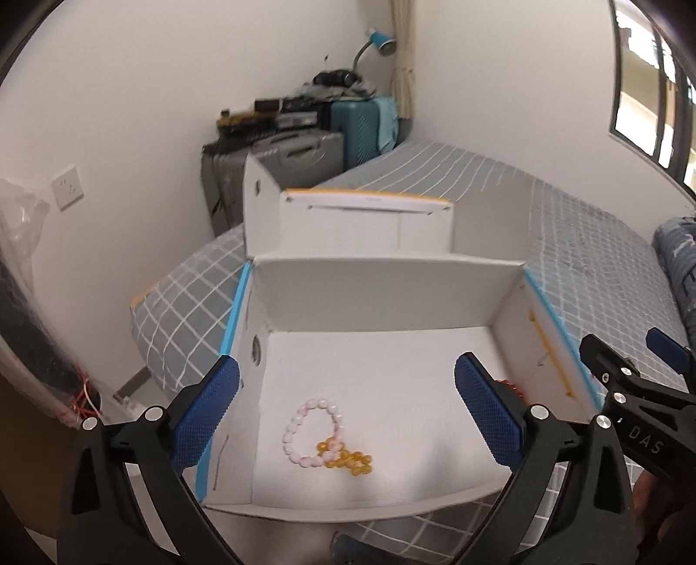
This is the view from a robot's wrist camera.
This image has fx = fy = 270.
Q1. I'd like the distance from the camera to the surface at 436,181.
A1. 84.2 cm

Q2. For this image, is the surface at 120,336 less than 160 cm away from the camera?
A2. Yes

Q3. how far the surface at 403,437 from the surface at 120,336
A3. 93.0 cm

